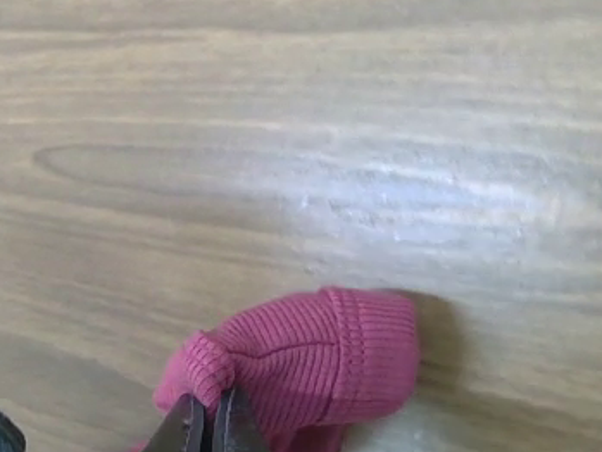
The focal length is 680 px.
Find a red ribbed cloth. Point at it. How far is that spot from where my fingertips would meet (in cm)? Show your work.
Where the fingertips would meet: at (213, 408), depth ≈ 14.9 cm
Red ribbed cloth: at (325, 359), depth ≈ 14.9 cm
Ahead = object depth - fingertip depth = 14.9 - 14.9 = 0.0 cm
Right of the fingertips ≈ 2.4 cm
Down from the fingertips ≈ -1.1 cm
Straight-line distance = √(ahead² + right² + down²) = √(0.0² + 2.4² + (-1.1)²) = 2.6 cm
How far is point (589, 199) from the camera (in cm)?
14.8
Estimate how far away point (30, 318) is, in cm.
25.3
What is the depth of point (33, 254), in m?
0.25
